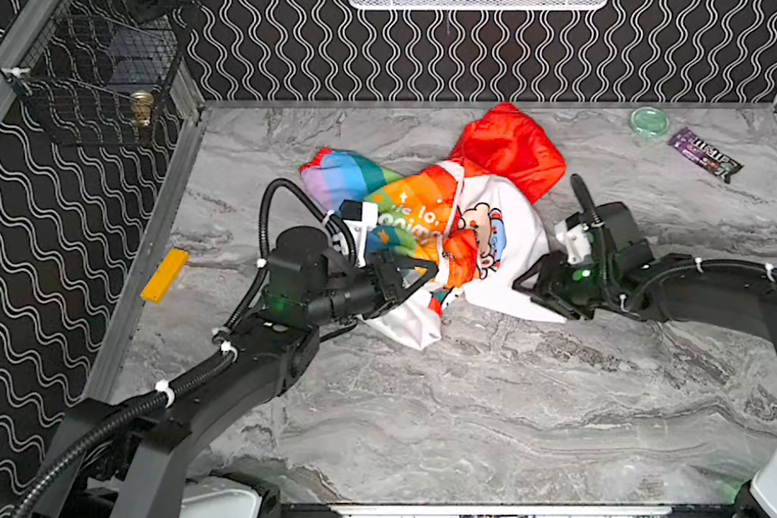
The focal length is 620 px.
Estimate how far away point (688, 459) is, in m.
0.819
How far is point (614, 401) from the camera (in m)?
0.868
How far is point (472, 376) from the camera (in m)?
0.890
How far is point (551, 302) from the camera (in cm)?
85.6
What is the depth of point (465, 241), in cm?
89.7
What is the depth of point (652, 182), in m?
1.106
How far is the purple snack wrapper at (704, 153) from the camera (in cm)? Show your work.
Edges: (672, 133), (736, 173)
Actual size ≈ 13.0 cm
Apparent size = √((736 - 672)² + (173 - 133)²) = 75 px
Depth = focal length · actual size / apparent size = 620 · 13.0 / 75 = 107.5 cm
